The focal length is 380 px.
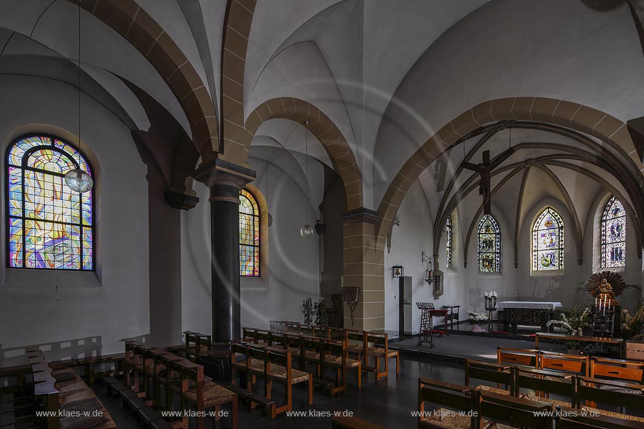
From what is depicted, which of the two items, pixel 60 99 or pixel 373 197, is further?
pixel 373 197

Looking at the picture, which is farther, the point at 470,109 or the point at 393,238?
the point at 393,238

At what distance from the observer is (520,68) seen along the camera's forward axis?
22.8ft

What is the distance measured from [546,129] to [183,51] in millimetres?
9107

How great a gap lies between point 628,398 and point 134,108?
8.37 m

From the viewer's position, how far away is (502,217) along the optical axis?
1664 cm

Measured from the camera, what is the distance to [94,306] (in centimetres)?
716

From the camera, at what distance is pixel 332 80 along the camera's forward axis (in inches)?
316

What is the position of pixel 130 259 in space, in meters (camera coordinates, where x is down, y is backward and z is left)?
(0.92, -7.79, 3.94)

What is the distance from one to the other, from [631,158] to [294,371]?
600 centimetres

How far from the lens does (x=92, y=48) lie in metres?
5.84

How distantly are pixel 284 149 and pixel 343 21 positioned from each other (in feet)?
15.4

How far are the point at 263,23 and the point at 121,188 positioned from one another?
4.51 meters

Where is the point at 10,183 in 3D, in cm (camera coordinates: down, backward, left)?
(-53, -657, 540)

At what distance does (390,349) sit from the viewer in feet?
28.8

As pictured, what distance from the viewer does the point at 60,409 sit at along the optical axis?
356cm

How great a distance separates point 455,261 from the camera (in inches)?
615

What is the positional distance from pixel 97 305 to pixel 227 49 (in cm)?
532

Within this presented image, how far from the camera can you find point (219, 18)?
212 inches

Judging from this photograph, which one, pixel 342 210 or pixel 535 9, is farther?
pixel 342 210

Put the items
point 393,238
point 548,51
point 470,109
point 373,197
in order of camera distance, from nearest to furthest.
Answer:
point 548,51 → point 470,109 → point 373,197 → point 393,238

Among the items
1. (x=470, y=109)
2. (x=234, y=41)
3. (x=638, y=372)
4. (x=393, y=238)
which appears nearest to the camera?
(x=638, y=372)

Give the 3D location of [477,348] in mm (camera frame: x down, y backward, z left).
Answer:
(3273, -9211, -3770)
